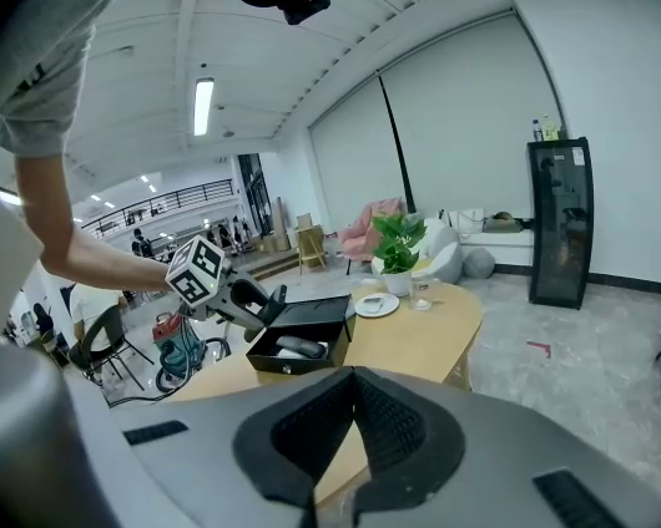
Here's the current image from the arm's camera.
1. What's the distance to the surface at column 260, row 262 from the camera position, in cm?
The surface at column 260, row 262 sits about 397.6 cm away.
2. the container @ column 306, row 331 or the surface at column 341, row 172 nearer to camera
Pretty sure it's the container @ column 306, row 331.
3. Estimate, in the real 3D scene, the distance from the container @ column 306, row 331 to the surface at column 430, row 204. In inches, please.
Approximately 83.1 in.
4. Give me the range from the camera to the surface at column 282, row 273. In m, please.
3.535 m.
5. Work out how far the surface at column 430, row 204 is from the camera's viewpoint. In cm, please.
I'd say 197.3 cm.
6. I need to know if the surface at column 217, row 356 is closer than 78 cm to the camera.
No.
